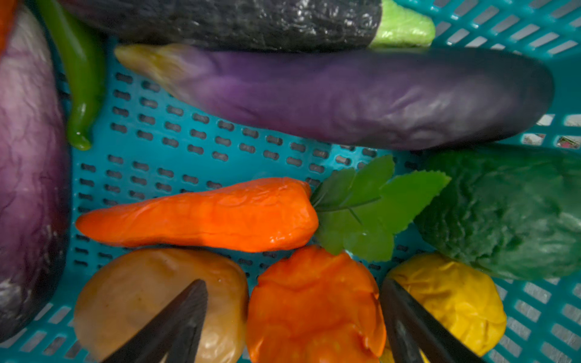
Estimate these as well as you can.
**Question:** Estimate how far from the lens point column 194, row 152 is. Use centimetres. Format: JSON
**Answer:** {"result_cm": 12.7}

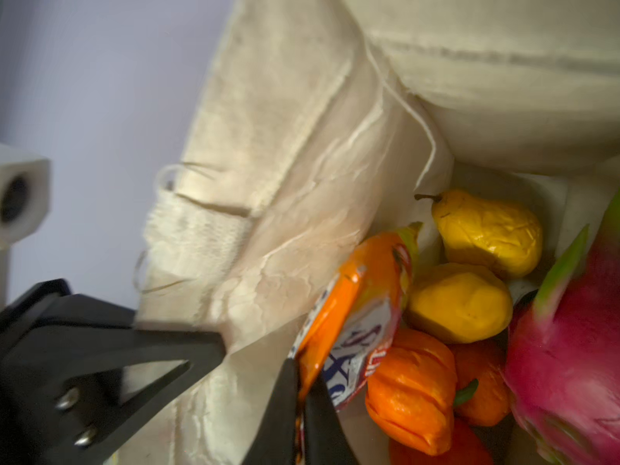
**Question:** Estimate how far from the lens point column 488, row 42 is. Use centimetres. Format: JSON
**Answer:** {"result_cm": 6.1}

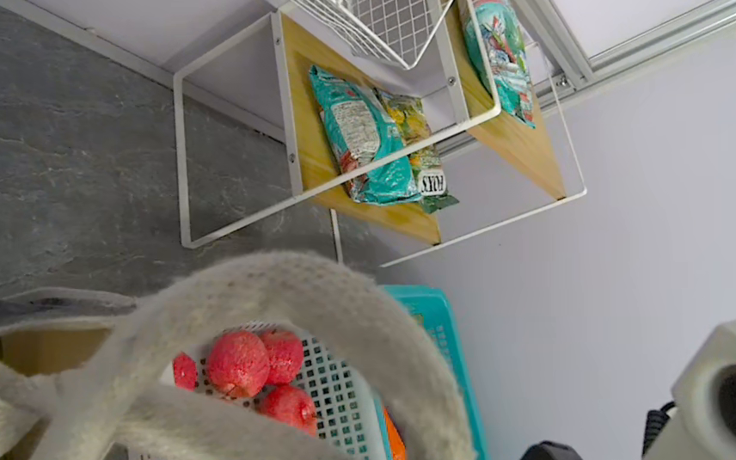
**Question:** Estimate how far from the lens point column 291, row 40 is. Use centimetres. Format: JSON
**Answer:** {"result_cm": 60.4}

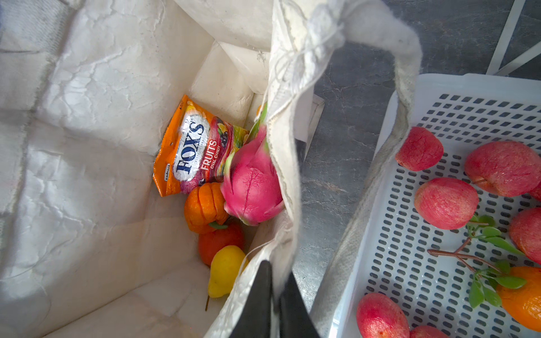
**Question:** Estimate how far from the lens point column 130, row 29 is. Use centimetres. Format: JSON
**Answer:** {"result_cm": 17.0}

